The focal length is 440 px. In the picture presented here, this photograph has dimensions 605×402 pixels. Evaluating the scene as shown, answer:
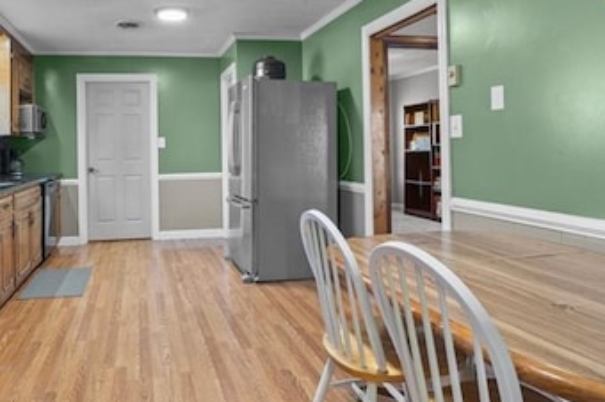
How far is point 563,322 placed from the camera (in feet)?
3.89

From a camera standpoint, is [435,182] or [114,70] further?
[435,182]

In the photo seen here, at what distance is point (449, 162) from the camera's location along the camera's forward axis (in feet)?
9.23

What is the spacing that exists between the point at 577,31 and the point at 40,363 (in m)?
3.02

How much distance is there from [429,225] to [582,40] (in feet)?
16.2

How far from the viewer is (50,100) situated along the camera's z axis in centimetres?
479

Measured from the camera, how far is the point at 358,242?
6.62 feet

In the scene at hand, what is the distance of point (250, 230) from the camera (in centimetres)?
387

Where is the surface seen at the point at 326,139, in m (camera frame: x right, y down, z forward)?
(0.18, -0.56, 3.95)

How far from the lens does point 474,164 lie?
8.63 feet

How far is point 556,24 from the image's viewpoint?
6.84 ft

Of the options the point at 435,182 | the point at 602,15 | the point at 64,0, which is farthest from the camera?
the point at 435,182

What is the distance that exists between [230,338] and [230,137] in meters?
1.98

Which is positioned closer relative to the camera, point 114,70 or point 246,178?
point 246,178

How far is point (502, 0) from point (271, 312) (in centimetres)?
236

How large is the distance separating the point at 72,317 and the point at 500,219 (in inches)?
106

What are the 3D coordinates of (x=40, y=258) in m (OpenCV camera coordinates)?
(-2.59, 0.58, 4.05)

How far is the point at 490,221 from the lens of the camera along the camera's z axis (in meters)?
2.55

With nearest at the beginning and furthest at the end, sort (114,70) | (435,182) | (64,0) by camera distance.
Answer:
(64,0) < (114,70) < (435,182)

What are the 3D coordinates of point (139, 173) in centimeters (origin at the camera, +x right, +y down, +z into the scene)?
(-208, -35, 533)

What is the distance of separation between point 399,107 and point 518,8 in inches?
239

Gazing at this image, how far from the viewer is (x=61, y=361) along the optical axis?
236cm

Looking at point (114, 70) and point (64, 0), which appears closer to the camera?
point (64, 0)
